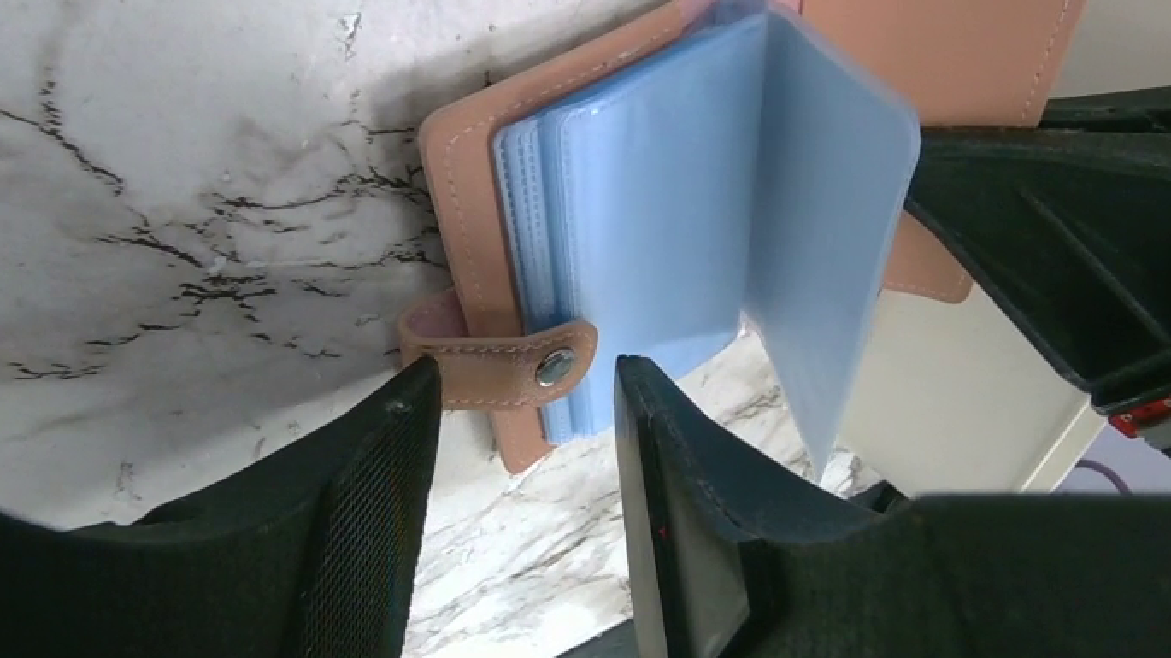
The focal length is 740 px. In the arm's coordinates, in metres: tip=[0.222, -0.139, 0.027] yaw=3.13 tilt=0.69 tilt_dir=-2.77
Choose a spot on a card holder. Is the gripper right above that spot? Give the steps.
Card holder: at (946, 5)
Spot straight below the gripper: (526, 371)
Error right in the picture ≈ 0.106 m
Error up in the picture ≈ 0.057 m
Picture right, in the arm's axes = (cos(yaw), sin(yaw)) = (cos(3.13), sin(3.13)) = (-1.000, 0.012)
Picture up, in the arm's axes = (-sin(yaw), cos(yaw)) = (-0.012, -1.000)
Move = error right × picture right + error up × picture up = 0.106 × (-1.000, 0.012) + 0.057 × (-0.012, -1.000) = (-0.107, -0.056) m
New position = tip + move = (0.222, -0.139) + (-0.107, -0.056) = (0.115, -0.195) m
Length of the move = √((-0.107)² + (-0.056)²) = 0.121 m
Lined up (within 0.02 m)? 0.121 ≥ 0.02, so no
